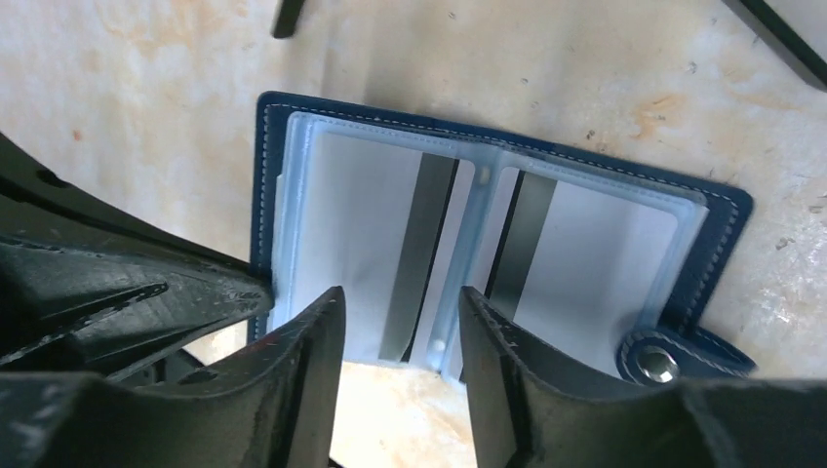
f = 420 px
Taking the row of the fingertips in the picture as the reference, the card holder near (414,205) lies above it.
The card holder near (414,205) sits 3.2 centimeters from the gripper's fingertips.
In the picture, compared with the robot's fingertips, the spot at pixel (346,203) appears higher.
